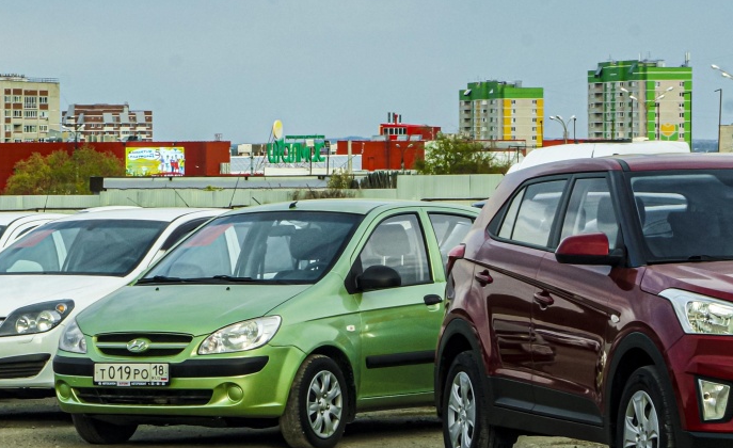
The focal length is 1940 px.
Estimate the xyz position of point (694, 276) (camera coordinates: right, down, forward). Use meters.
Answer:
(1.50, 0.25, 9.03)

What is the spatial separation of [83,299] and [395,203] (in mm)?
2413

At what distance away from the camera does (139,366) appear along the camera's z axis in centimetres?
1189

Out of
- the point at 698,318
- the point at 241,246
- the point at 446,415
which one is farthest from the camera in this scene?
the point at 241,246

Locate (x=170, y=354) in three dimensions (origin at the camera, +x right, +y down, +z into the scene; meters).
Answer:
(-1.21, 0.80, 11.87)

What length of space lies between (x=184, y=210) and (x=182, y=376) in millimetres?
4610

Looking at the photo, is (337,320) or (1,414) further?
(1,414)

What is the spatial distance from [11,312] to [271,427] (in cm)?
212

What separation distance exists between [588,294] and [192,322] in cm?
320

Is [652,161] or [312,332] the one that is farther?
[312,332]

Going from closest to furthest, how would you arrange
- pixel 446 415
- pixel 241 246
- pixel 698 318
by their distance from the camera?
1. pixel 698 318
2. pixel 446 415
3. pixel 241 246

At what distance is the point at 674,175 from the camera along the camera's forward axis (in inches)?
390

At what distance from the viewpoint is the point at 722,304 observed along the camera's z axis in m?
8.74

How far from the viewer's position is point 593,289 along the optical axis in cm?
956

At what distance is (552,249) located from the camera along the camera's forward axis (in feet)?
33.5

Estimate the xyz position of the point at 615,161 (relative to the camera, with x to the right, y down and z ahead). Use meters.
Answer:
(1.27, -0.32, 10.05)

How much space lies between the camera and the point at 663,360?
29.0 feet

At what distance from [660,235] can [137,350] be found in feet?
12.4

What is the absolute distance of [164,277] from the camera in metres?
13.1

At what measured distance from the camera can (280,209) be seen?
13.4 m

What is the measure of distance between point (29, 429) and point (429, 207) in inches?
128

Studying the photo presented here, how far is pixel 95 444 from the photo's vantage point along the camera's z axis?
1252 cm
